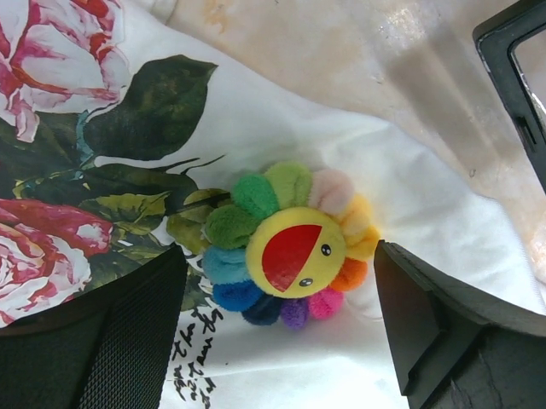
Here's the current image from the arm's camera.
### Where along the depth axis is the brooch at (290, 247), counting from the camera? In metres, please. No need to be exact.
0.14

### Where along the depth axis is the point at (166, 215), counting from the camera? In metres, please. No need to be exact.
0.15

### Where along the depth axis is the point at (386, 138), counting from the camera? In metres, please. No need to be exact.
0.14

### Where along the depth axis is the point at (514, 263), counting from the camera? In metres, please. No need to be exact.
0.16

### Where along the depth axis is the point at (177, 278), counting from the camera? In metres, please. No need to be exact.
0.13

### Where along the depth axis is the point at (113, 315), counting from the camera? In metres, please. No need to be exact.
0.08

